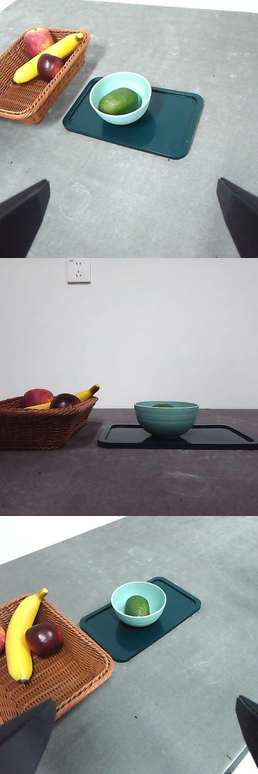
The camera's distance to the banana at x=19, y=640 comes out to 47.0cm.
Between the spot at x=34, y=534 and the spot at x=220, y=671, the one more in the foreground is the spot at x=220, y=671.
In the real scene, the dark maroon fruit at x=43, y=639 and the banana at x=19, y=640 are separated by 5.2cm, point to point.
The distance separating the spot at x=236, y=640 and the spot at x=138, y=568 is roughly 33.6cm.
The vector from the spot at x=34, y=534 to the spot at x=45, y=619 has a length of 36.4cm.
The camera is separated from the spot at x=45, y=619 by 51.9cm.
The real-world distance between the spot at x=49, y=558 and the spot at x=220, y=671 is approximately 57.8cm.
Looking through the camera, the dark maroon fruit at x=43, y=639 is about 45.3cm away.
